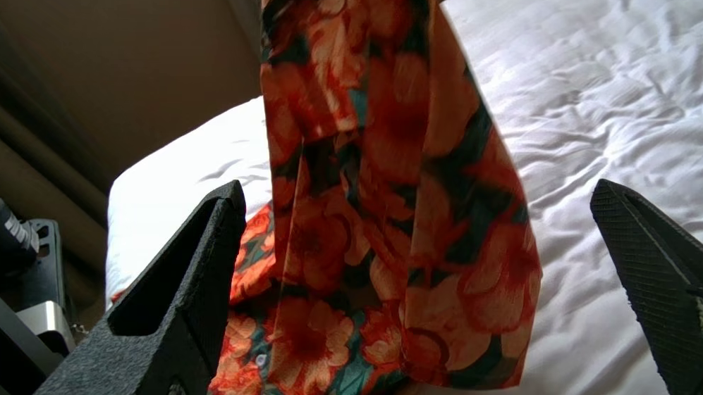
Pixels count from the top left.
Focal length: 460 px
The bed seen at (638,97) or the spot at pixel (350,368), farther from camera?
The bed seen at (638,97).
